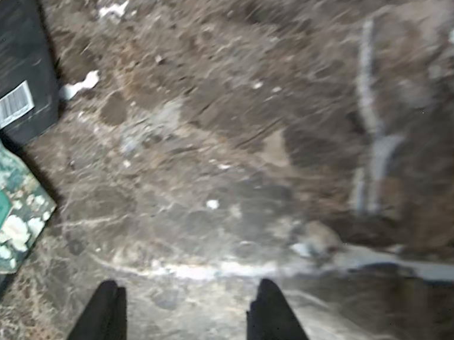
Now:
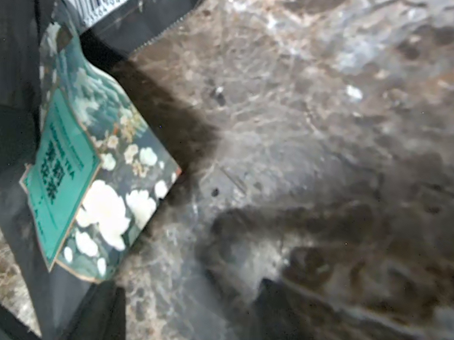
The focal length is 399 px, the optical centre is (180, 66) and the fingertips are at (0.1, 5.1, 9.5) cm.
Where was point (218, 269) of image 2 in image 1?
[68, 259]
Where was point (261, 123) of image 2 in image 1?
[90, 179]
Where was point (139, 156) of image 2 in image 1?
[34, 200]
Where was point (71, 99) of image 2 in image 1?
out of view
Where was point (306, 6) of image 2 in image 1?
[110, 122]
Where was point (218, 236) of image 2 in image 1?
[68, 241]
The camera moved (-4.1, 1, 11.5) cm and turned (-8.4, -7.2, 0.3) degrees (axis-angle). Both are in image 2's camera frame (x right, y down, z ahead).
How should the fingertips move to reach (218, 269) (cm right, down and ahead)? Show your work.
In image 1: (68, 259)
Lens distortion: small
With the camera's turn undone = (68, 259) rotated by (8.4, 7.2, -0.3) degrees = (126, 188)
Disparity in x = 126 - 218 = -92 px
Pixels from centre = 126 - 180 = -54 px
Depth = (focal length × move right - pixels from centre × move ahead) / disparity = (399 × (-4.1) - (-54) × 11.5) / (-92) = (-1635.9 - (-621)) / (-92) = -1014.9 / (-92) = 11.0 cm
Right of the camera ≈ 1.1 cm
Down from the camera ≈ 5.3 cm
From the fingertips = (right, down, depth) - fingertips = (1.1, 5.3, 11.0) - (0.1, 5.1, 9.5) = (1.0, 0.2, 1.5) cm
Between the fingers? maybe
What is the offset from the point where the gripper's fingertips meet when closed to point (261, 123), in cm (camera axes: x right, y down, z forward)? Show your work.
In image 1: (90, 179)
Lens distortion: small
With the camera's turn undone = (90, 179) rotated by (8.4, 7.2, -0.3) degrees = (144, 117)
Disparity in x = 144 - 261 = -117 px
Pixels from centre = 144 - 180 = -36 px
Depth = (focal length × move right - pixels from centre × move ahead) / disparity = (399 × (-4.1) - (-36) × 11.5) / (-117) = (-1635.9 - (-414)) / (-117) = -1221.9 / (-117) = 10.4 cm
Right of the camera = (x - centre x) × depth / focal length = (261 - 180) × 10.4 / 399 = 2.1 cm
Down from the camera = (y - centre y) × depth / focal length = (123 - 66) × 10.4 / 399 = 1.5 cm
From the fingertips = (right, down, depth) - fingertips = (2.1, 1.5, 10.4) - (0.1, 5.1, 9.5) = (2.0, -3.6, 0.9) cm
Between the fingers? no
